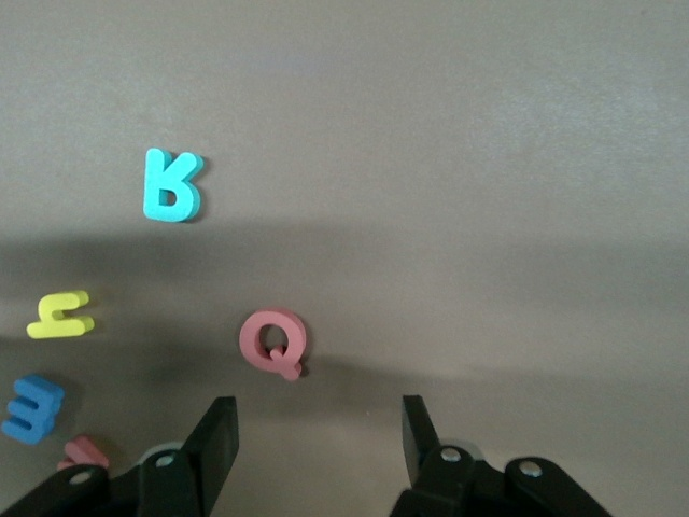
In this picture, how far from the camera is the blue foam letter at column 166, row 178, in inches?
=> 7.8 in
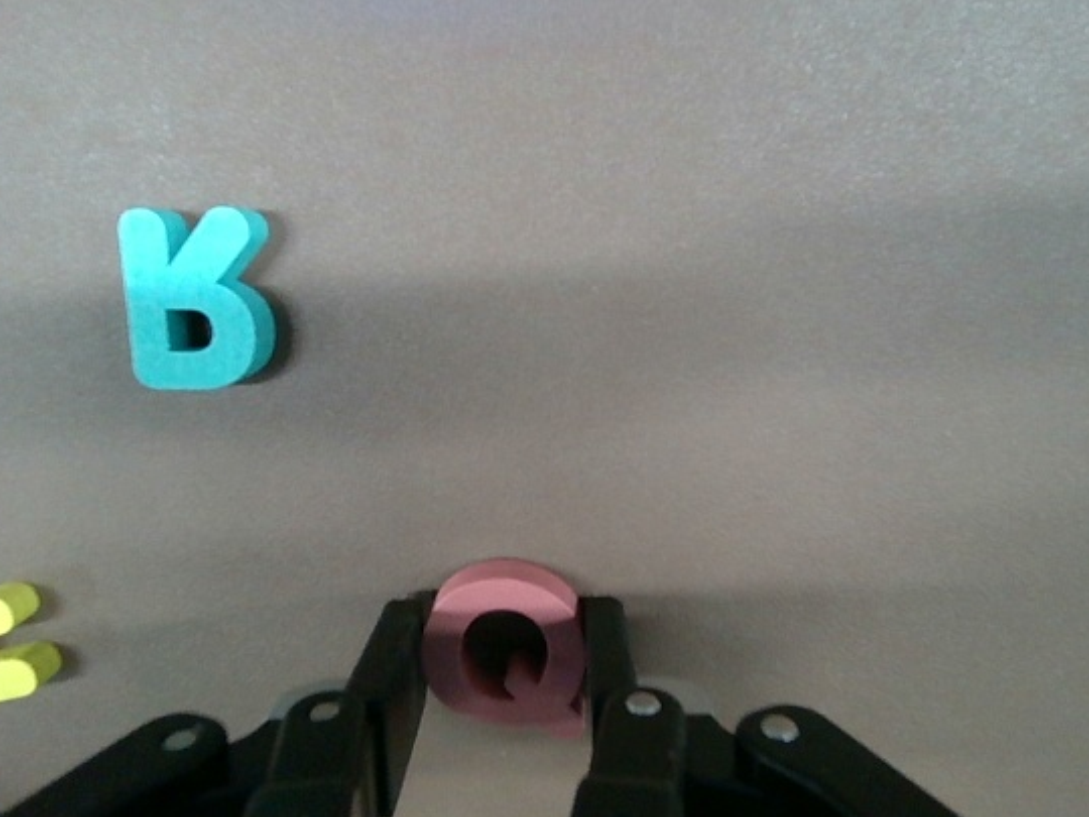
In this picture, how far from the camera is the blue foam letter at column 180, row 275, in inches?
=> 5.6 in
